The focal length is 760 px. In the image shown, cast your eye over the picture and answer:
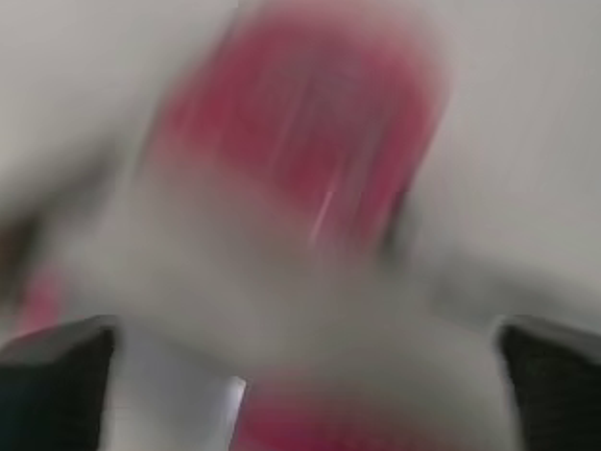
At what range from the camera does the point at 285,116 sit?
0.601 feet

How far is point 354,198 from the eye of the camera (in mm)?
178

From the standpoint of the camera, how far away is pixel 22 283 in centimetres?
16.7

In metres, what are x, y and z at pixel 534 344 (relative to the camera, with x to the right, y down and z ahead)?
(0.029, 0.015, 0.096)

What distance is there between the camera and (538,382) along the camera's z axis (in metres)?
0.094

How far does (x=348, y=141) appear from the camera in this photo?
18.4cm

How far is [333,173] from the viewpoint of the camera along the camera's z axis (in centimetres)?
17.9

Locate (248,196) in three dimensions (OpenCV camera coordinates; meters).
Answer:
(-0.012, -0.006, 0.176)

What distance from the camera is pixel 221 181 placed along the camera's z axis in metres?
0.177

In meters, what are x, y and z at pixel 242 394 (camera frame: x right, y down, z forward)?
(-0.013, 0.037, 0.162)

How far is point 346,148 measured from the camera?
0.182 meters

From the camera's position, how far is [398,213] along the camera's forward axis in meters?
0.188
